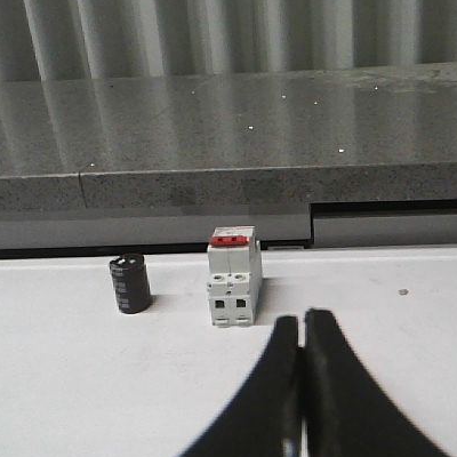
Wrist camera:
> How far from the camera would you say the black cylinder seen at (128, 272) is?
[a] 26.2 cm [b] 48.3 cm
[b] 48.3 cm
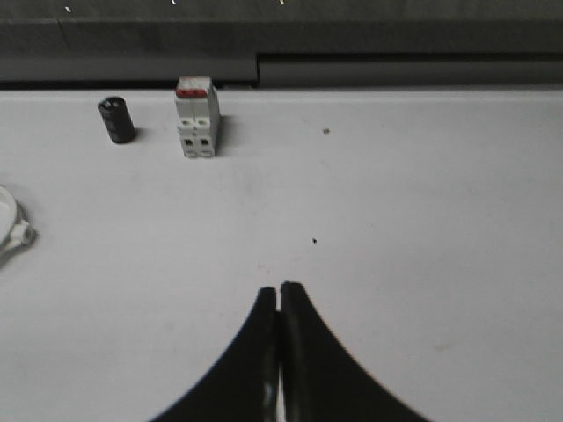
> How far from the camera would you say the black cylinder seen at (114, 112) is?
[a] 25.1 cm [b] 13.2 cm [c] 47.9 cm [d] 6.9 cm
[c] 47.9 cm
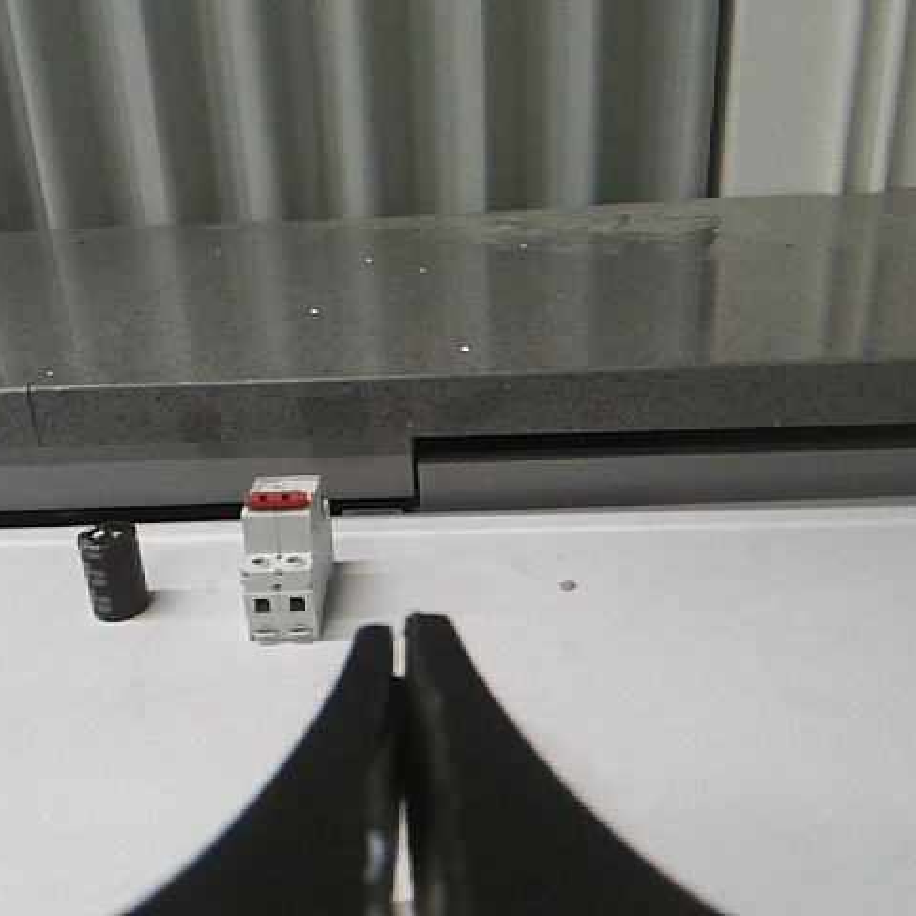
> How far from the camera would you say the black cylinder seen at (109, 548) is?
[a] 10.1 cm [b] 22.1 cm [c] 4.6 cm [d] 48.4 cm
[d] 48.4 cm
